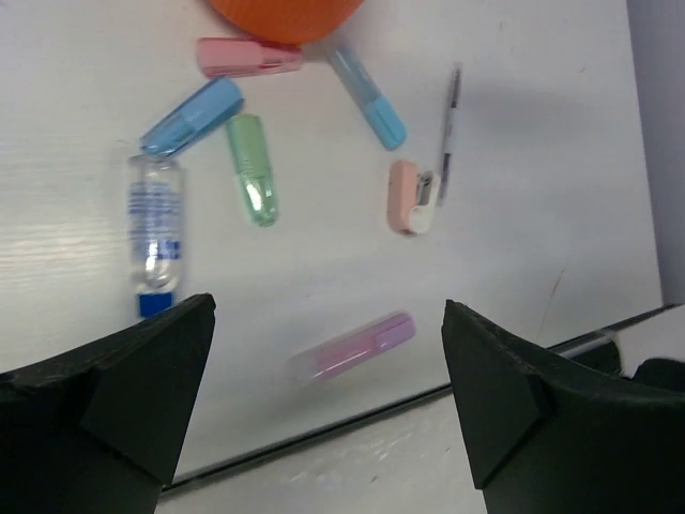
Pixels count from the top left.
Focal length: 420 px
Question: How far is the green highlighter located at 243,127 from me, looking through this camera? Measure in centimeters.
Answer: 31.5cm

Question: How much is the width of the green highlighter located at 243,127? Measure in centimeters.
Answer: 2.6cm

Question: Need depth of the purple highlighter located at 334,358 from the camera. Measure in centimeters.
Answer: 35.0cm

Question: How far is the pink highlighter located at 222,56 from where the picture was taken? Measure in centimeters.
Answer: 31.0cm

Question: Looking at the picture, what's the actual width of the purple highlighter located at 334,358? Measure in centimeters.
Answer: 2.6cm

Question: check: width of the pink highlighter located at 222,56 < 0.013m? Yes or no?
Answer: no

